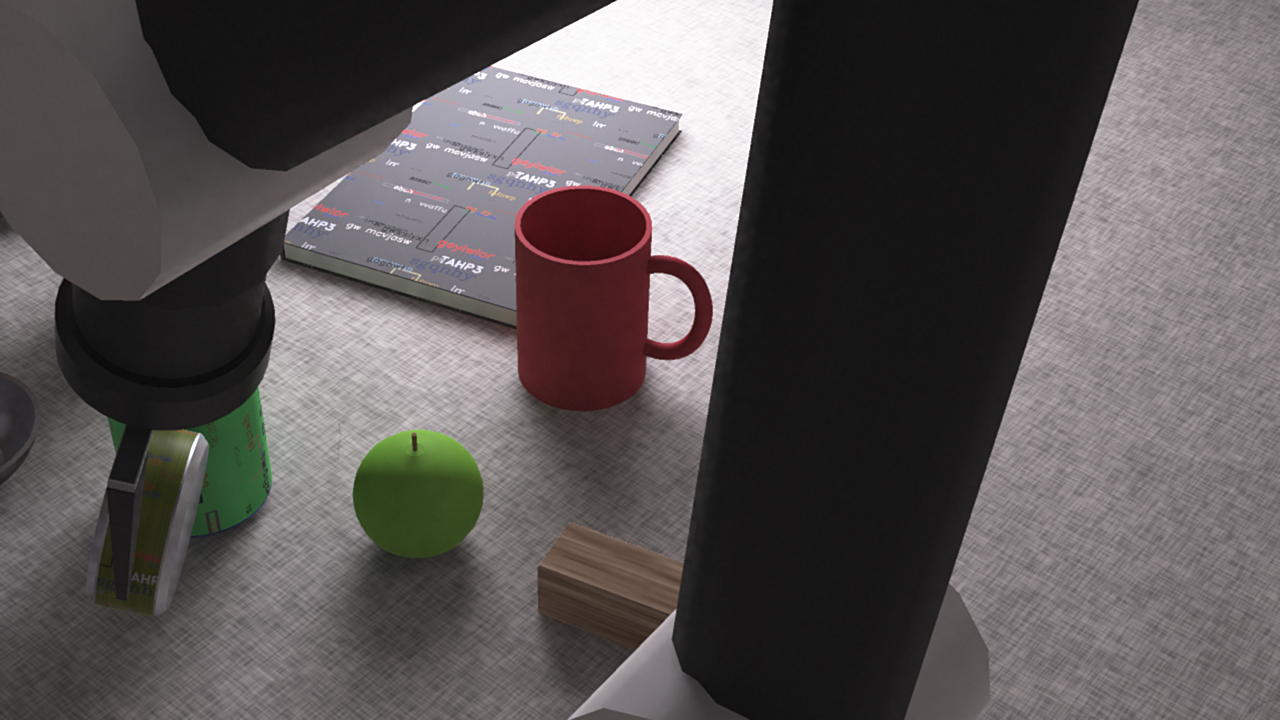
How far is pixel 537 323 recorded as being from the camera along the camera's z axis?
0.893 meters

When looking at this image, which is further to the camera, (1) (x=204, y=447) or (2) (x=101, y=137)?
(1) (x=204, y=447)

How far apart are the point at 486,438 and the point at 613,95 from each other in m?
0.371

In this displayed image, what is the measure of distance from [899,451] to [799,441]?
0.024 metres

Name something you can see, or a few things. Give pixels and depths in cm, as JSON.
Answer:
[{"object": "book", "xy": [474, 187], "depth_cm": 106.4}, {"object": "block", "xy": [607, 586], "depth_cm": 77.7}]

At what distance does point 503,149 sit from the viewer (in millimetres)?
1099

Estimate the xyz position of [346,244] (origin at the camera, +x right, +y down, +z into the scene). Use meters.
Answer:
(-0.180, -0.071, 1.012)

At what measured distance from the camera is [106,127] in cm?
45.9

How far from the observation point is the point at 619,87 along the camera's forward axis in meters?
1.194

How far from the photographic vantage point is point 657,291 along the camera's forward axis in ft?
3.310

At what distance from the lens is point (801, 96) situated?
35.0 cm

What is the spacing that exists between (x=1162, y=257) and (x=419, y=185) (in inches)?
18.78

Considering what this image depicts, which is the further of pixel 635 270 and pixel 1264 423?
pixel 1264 423

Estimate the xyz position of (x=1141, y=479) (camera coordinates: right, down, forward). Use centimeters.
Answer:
(27.1, 6.5, 89.4)

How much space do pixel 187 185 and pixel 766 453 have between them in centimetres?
18.6

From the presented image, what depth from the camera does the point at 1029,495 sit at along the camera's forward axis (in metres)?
0.881

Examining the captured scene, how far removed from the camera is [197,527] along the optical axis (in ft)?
2.723

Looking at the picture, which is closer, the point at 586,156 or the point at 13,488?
the point at 13,488
